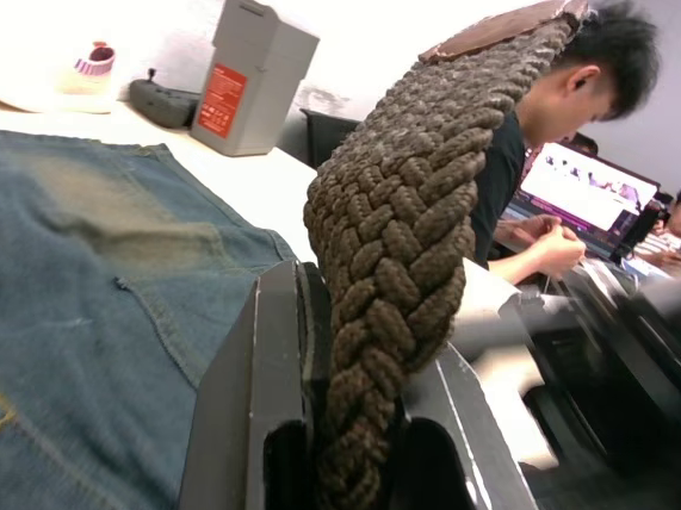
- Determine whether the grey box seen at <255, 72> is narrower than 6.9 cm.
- Nope
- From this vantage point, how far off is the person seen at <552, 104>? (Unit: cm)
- 92.1 cm
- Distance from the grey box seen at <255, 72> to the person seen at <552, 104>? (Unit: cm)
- 65.5 cm
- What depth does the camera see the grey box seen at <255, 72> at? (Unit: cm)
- 58.4 cm
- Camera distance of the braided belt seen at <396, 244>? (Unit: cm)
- 6.1 cm
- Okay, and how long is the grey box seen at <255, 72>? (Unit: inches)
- 7.2 in
